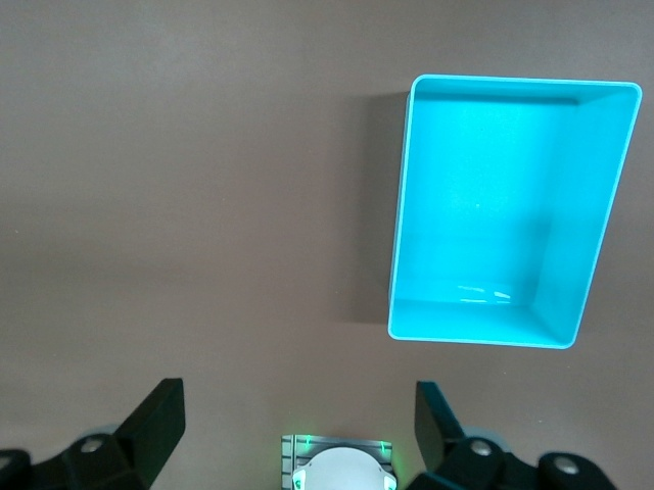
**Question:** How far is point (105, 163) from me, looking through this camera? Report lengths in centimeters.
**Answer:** approx. 56.4 cm

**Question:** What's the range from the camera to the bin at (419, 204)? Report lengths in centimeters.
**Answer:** approx. 56.2 cm

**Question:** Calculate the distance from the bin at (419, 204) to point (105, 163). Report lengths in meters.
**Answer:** approx. 0.453 m

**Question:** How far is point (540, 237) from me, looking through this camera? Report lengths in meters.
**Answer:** approx. 0.566 m

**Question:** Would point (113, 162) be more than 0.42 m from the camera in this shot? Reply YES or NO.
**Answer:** YES

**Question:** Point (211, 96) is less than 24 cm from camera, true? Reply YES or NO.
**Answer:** NO

